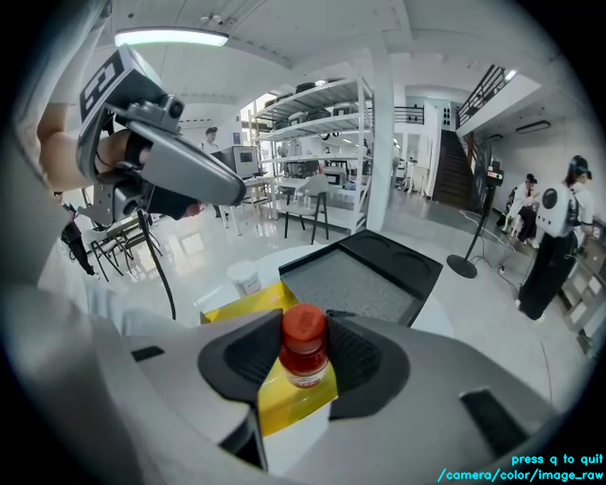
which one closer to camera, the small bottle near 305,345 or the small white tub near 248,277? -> The small bottle.
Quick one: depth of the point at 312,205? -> Depth: 1.65 m.
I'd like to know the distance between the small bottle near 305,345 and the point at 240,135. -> That's roughly 6.90 m.
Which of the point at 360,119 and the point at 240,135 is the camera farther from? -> The point at 240,135 sits farther back.
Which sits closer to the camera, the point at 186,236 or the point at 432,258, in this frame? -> The closer one is the point at 432,258.
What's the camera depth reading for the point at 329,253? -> It's 0.31 m away.
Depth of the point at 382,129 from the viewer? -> Close to 1.37 m.
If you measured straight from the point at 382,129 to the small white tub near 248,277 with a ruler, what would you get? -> roughly 2.10 m
